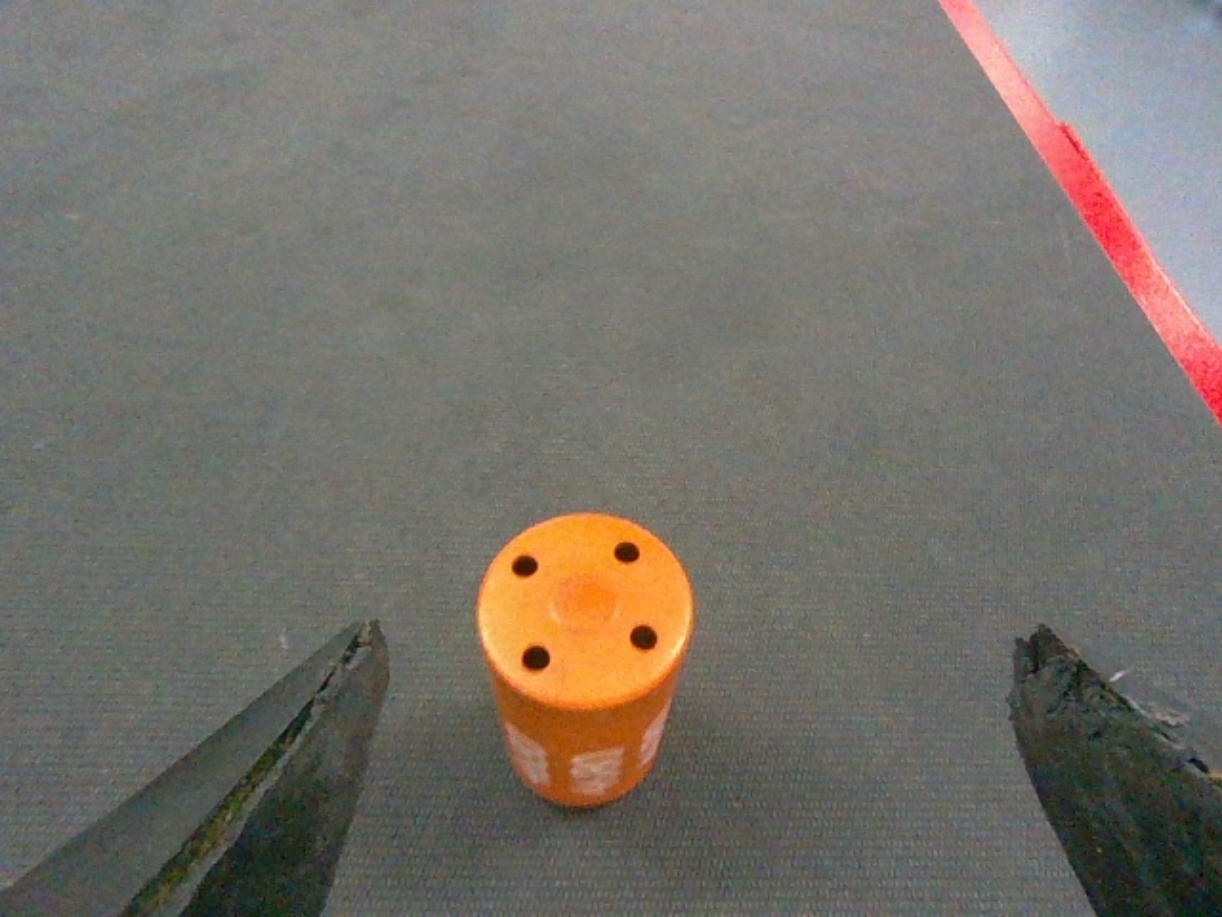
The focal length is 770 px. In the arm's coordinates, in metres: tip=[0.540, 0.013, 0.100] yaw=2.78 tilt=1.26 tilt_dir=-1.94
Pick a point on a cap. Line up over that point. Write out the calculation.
Cap: pixel (583, 656)
Spot straight below the gripper: (638, 894)
Error right in the image ≈ -0.016 m
Error up in the image ≈ 0.022 m
Image right, in the arm's axes = (cos(yaw), sin(yaw)) = (cos(2.78), sin(2.78)) = (-0.935, 0.354)
Image up, in the arm's axes = (-sin(yaw), cos(yaw)) = (-0.354, -0.935)
Move = error right * image right + error up * image up = -0.016 * (-0.935, 0.354) + 0.022 * (-0.354, -0.935) = (0.007, -0.026) m
Goal = tip + move = (0.540, 0.013) + (0.007, -0.026) = (0.547, -0.013) m
Length of the move = sqrt(0.007^2 + (-0.026)^2) = 0.027 m
Lined up to begin with (within 0.02 m)? 0.027 >= 0.02, so no
